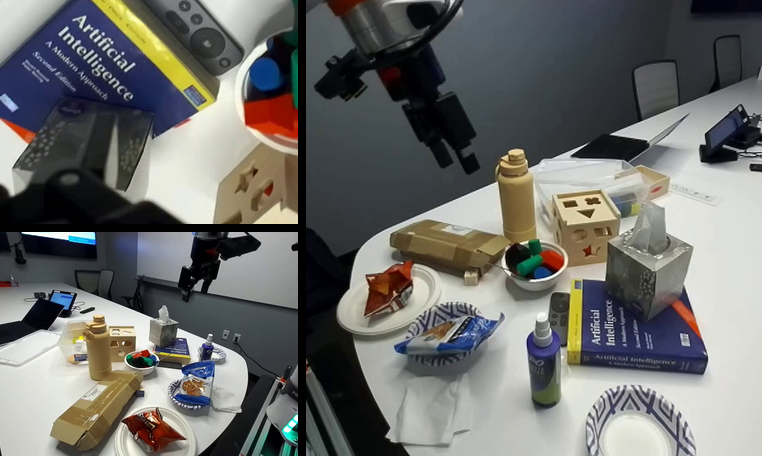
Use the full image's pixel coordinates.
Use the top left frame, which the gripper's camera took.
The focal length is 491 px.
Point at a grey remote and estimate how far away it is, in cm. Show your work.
Pixel: (191, 21)
Edge pixels: (173, 36), (204, 8)
Size in the image = sqrt((204 - 173)**2 + (36 - 8)**2) = 42 px
Actual size ~ 4.6 cm
Distance from the camera = focal length * actual size / size in the image = 491 * 4.6 / 42 = 53.8 cm
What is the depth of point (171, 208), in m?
0.702
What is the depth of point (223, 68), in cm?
55.3
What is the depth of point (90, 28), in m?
0.517
